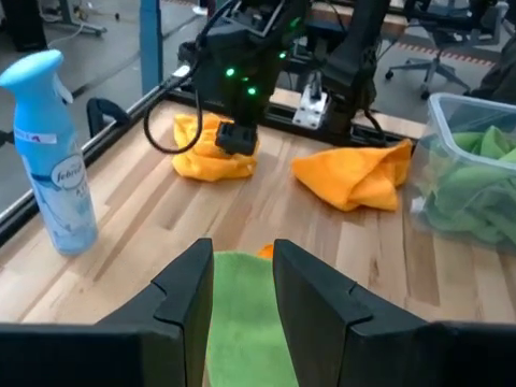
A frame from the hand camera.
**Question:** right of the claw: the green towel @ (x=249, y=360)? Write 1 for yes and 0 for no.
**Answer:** 1

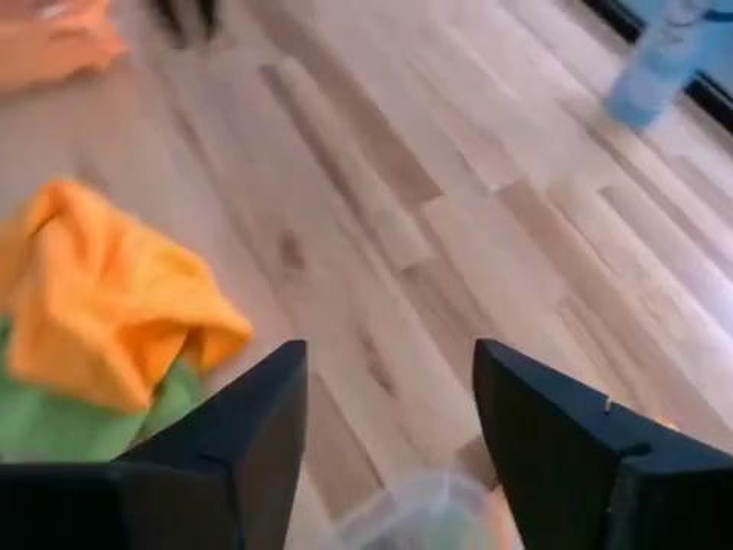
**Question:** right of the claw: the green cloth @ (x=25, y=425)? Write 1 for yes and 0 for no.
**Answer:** 0

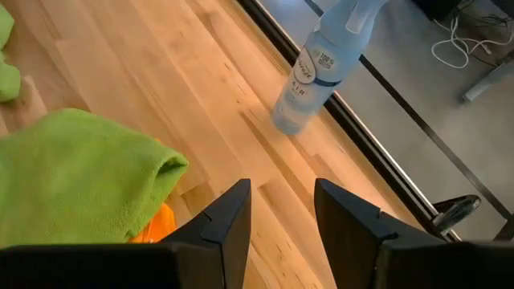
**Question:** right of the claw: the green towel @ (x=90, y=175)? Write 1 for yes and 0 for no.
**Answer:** 0

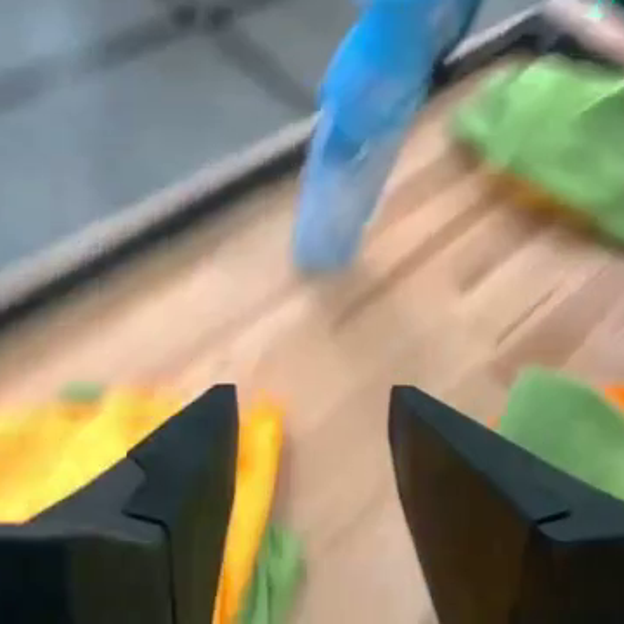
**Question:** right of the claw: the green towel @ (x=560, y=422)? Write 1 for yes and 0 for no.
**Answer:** 1

